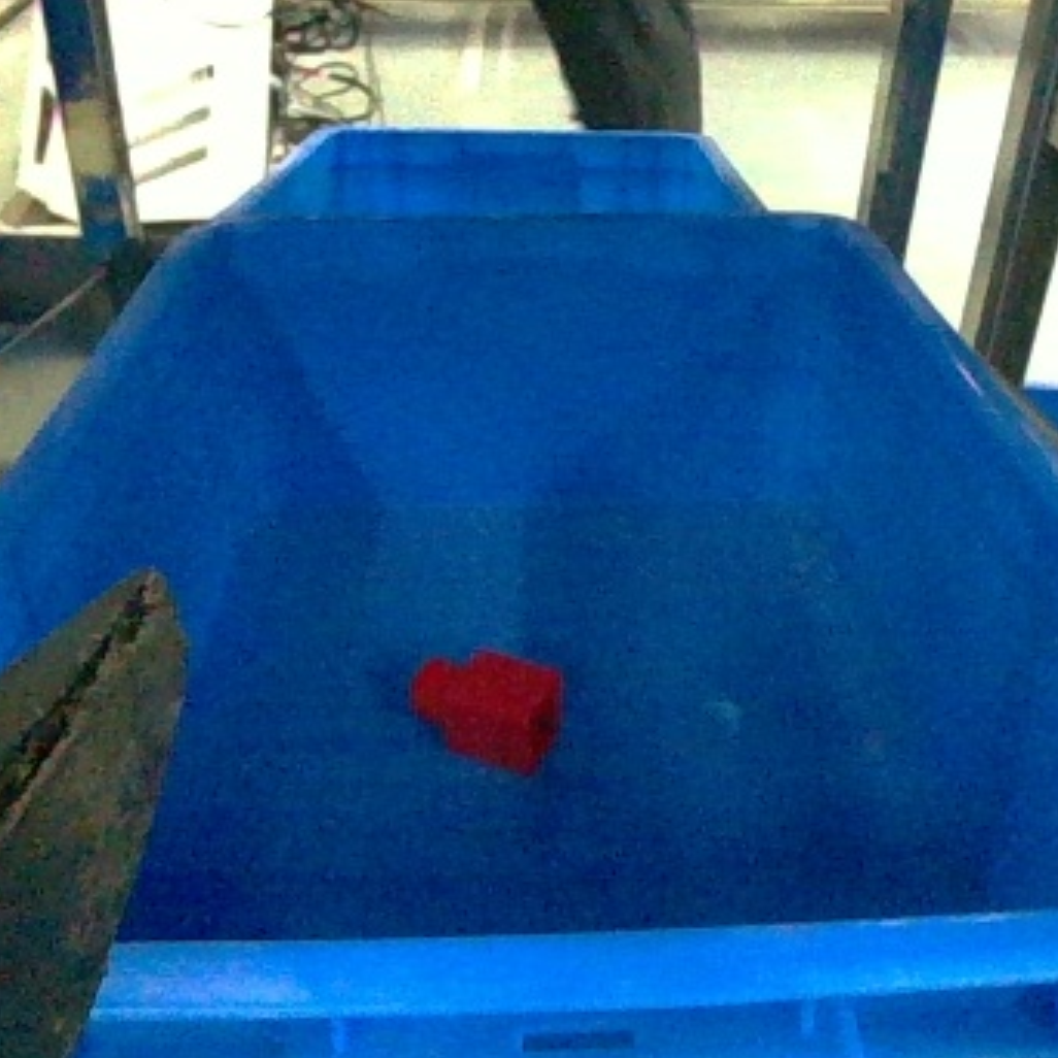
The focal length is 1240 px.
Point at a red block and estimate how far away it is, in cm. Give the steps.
Location: (496, 703)
Edge pixels: (412, 685), (557, 726)
Span in pixels = √((557 - 412)² + (726 - 685)²) = 151 px
Actual span ≈ 6.2 cm
Depth = focal length · actual span / span in pixels = 1240 · 6.2 / 151 = 50.9 cm
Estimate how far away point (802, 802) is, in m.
0.483
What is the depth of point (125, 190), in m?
1.015
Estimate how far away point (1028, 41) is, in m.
0.956
